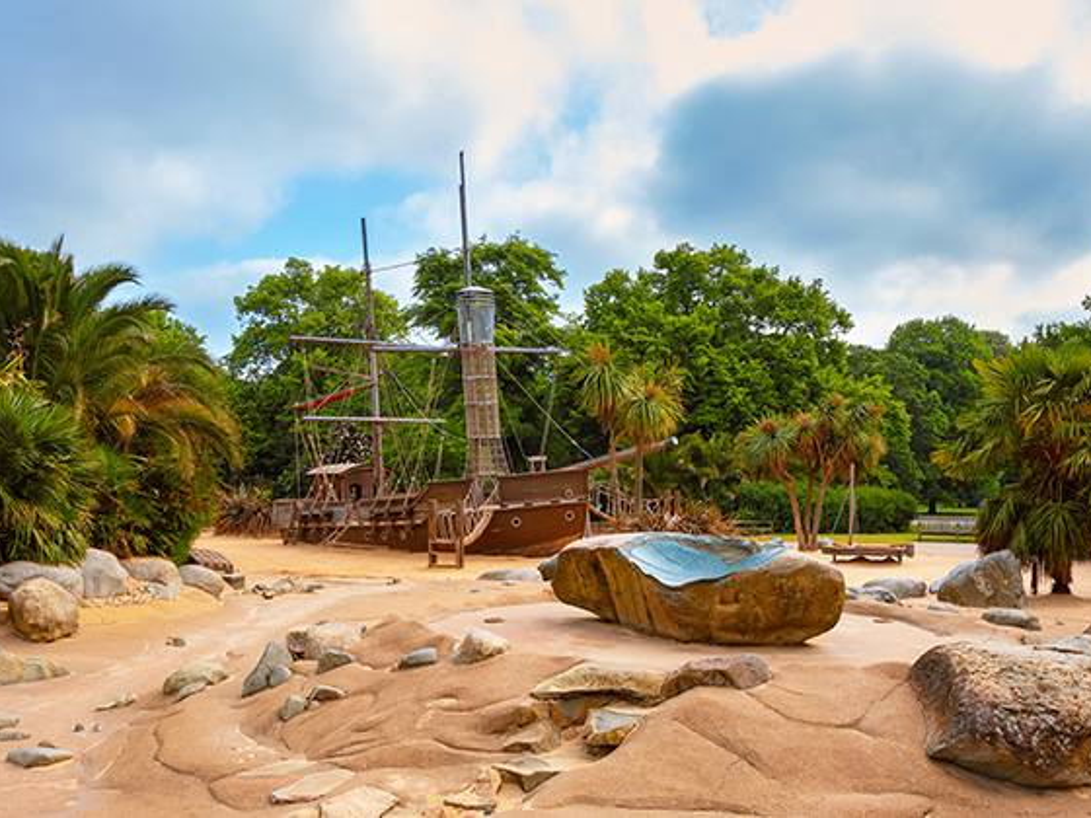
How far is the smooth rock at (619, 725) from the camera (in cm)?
466.0
